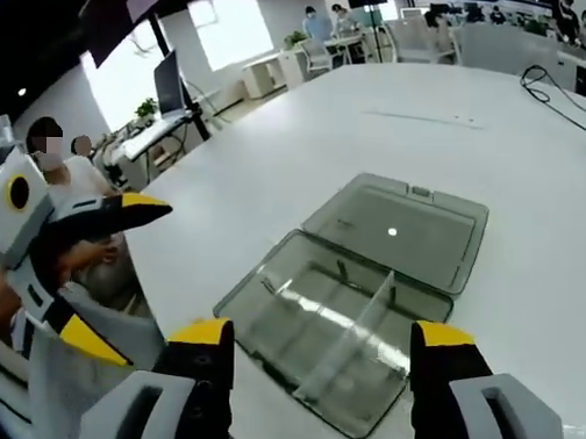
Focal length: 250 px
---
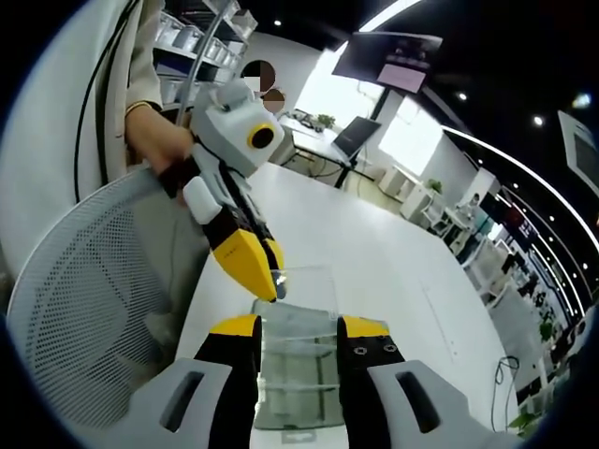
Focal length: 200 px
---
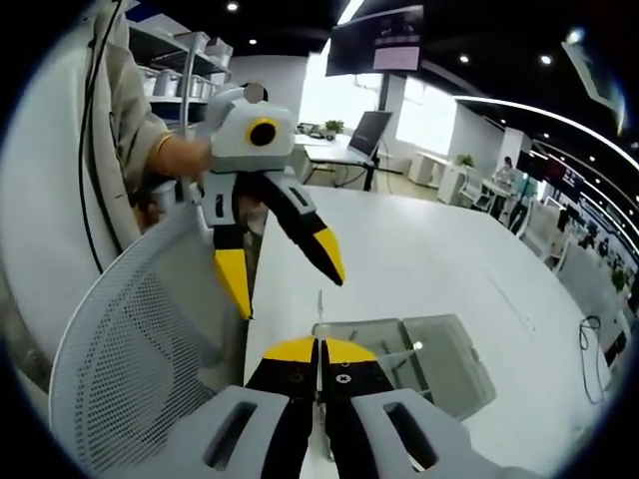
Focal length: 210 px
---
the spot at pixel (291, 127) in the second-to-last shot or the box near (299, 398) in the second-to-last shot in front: The box near (299, 398) in the second-to-last shot
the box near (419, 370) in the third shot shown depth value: 0.2 metres
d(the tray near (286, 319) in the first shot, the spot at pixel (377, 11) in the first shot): 3.9 metres
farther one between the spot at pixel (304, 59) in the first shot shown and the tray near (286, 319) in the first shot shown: The spot at pixel (304, 59) in the first shot shown
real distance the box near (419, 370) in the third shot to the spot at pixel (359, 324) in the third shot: 0.1 metres
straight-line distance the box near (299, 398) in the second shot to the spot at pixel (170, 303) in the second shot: 0.2 metres
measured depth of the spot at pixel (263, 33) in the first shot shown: 4.2 metres
